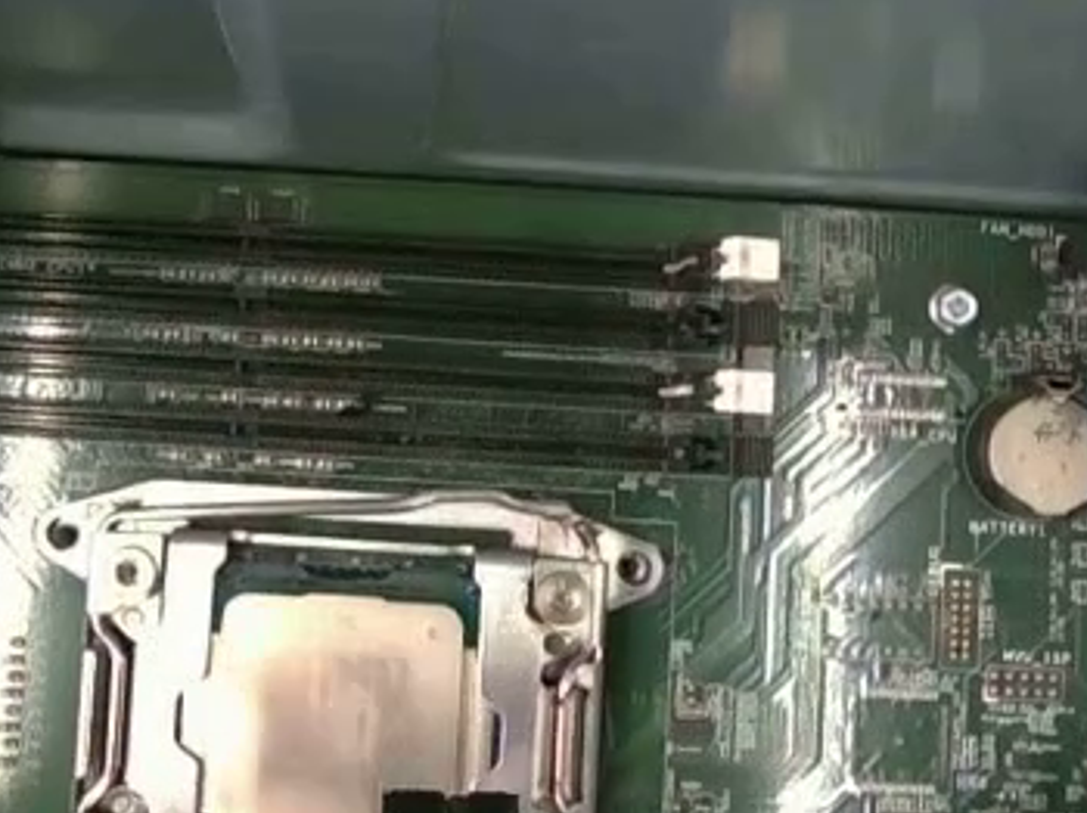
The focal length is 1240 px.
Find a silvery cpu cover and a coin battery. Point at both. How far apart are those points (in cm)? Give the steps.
Silvery cpu cover: at (563, 668), depth ≈ 19.6 cm
Coin battery: at (1038, 445), depth ≈ 19.9 cm
Difference across the image ≈ 8.6 cm
Depth difference = 19.9 - 19.6 = 0.3 cm
Total distance = √(difference across the image² + depth difference²) = √(8.6² + 0.3²) = 8.6 cm
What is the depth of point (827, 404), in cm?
20.5
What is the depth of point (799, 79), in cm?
15.4
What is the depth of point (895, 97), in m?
0.158
